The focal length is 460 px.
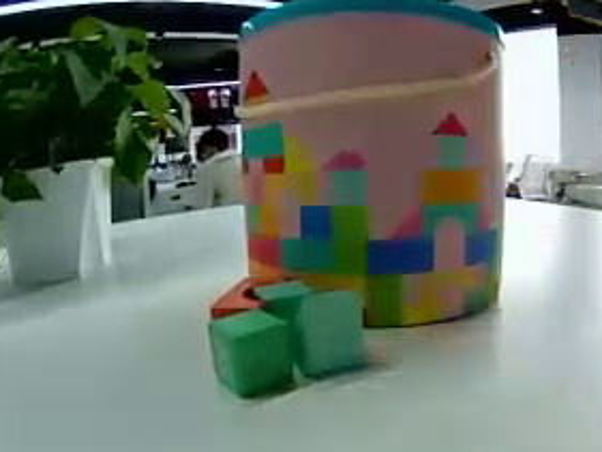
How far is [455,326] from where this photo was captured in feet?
0.848

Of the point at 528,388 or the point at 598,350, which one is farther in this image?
the point at 598,350

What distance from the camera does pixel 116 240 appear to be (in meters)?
0.717

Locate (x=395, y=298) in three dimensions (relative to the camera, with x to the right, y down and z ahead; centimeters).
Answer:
(5.5, 4.2, 25.9)

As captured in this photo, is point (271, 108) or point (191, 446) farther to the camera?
point (271, 108)

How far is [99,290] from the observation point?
40.8 centimetres

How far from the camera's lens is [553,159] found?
155.74 inches

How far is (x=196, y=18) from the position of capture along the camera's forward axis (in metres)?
4.593

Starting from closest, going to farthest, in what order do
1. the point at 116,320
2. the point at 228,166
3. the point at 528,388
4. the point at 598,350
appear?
the point at 528,388 → the point at 598,350 → the point at 116,320 → the point at 228,166

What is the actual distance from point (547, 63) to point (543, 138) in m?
0.791

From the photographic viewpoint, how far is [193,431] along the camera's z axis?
16.9 cm

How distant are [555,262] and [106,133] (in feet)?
1.605

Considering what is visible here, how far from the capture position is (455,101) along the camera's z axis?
247 millimetres

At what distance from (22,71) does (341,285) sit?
0.399 meters

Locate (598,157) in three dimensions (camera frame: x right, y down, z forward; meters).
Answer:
(2.703, -0.770, 3.557)

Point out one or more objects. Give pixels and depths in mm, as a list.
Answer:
- pink toy bucket [373,155]: 249 mm

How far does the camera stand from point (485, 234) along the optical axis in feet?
0.887

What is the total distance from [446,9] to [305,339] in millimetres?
204
